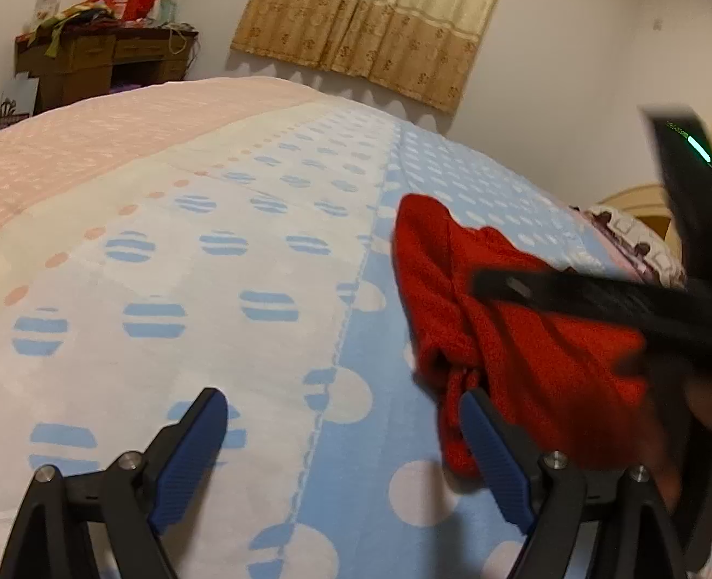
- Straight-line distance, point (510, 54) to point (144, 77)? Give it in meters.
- About 2.4 meters
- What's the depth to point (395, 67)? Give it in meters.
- About 1.7 meters
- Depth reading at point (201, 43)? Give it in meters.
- About 1.7 meters
